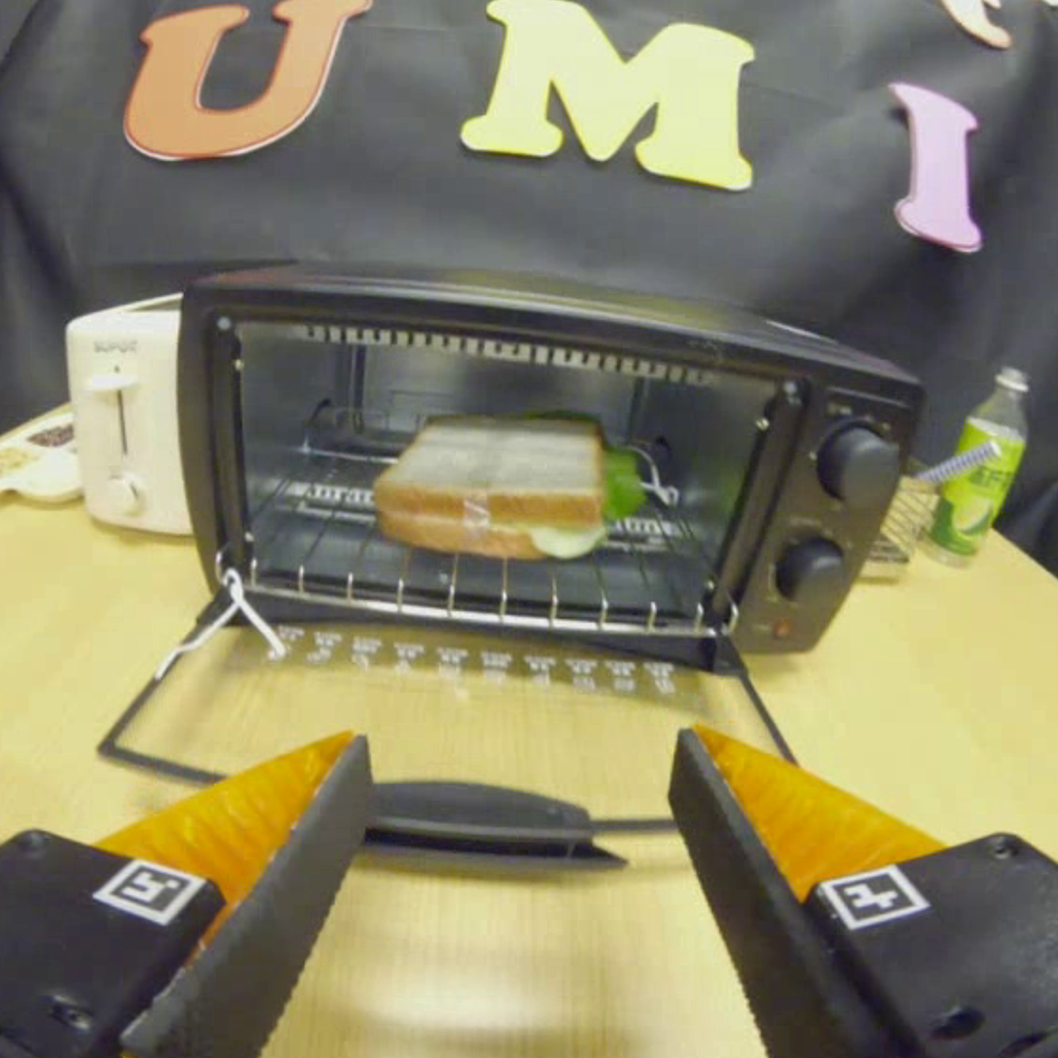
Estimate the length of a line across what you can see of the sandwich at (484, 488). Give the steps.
Physical size ≈ 10.4 cm
Edges: (373, 488), (608, 488)
Size in pixels = 608 - 373 = 235 px
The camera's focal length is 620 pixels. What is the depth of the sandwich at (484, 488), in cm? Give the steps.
Distance from the camera = focal length · physical size / size in pixels = 620 · 10.4 / 235 = 27.4 cm
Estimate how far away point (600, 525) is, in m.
0.27
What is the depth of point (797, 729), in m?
0.27
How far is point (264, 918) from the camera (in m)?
0.07
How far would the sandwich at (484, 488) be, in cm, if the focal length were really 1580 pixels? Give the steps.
Distance from the camera = focal length · physical size / size in pixels = 1580 · 10.4 / 235 = 69.9 cm
